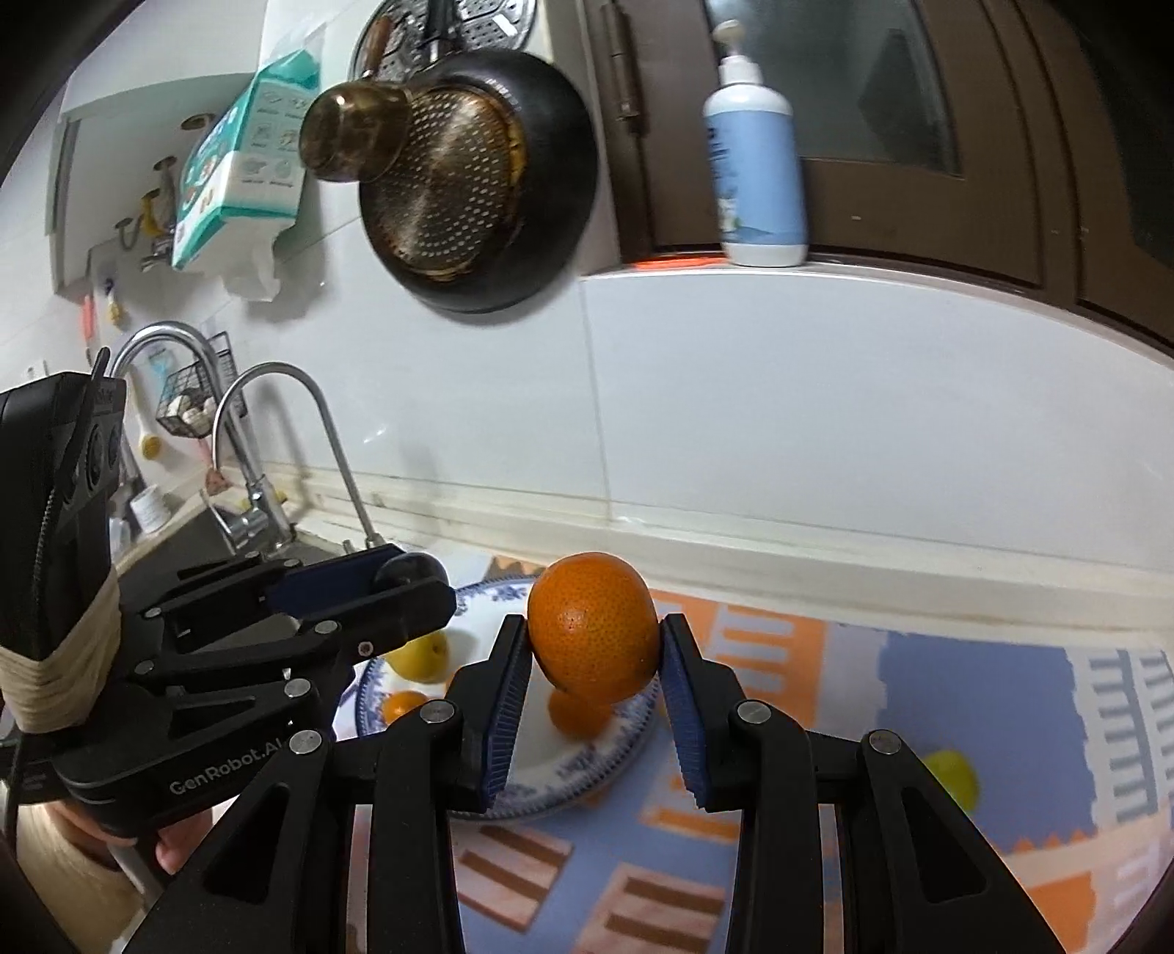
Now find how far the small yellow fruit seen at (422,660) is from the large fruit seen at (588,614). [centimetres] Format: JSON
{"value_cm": 23.4}
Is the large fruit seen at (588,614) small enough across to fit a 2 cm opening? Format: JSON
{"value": false}
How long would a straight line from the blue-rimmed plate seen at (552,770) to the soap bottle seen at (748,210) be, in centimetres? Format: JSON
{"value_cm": 36.5}
